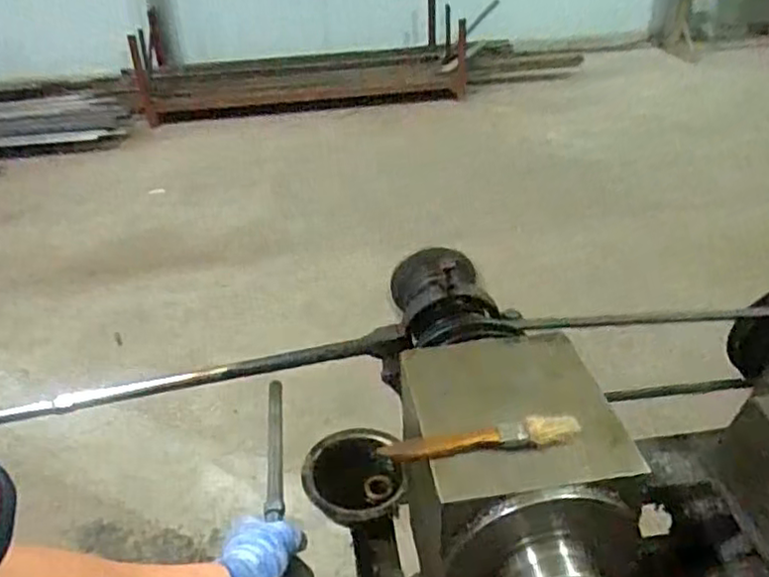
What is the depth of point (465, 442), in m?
0.49
